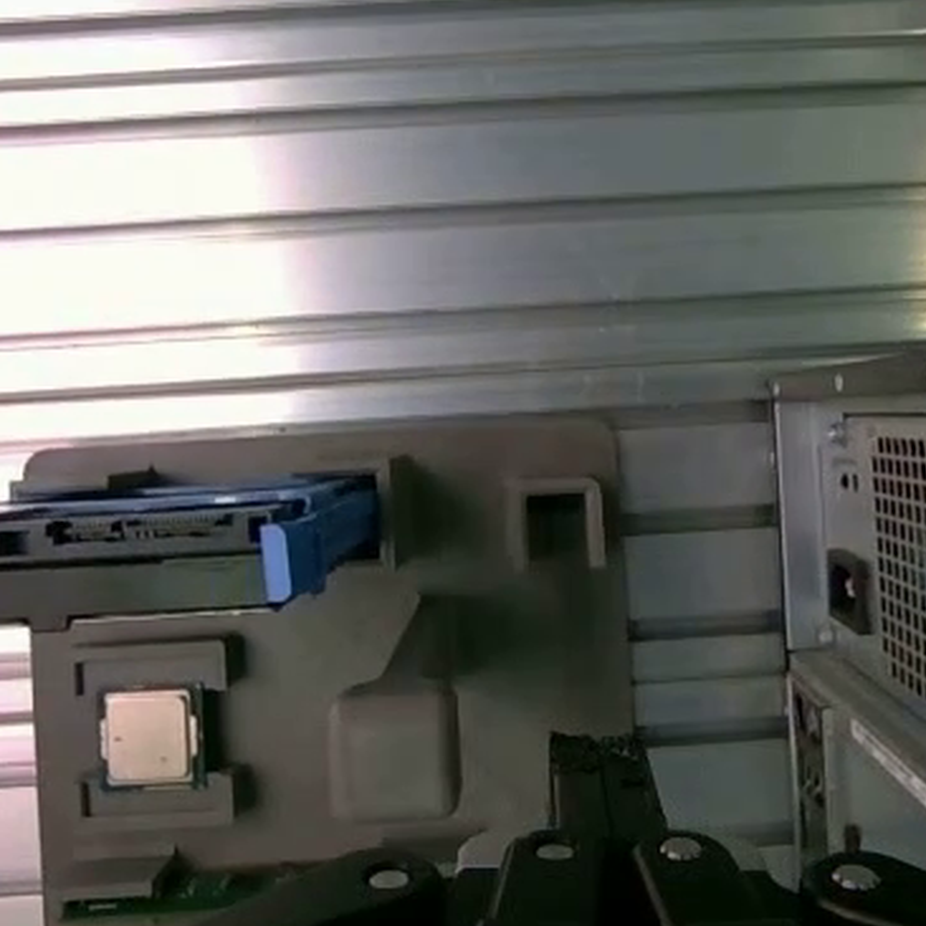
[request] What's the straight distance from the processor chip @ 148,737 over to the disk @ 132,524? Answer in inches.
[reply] 6.5 inches.
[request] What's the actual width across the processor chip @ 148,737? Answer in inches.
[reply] 1.3 inches.
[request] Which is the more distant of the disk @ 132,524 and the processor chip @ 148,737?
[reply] The processor chip.
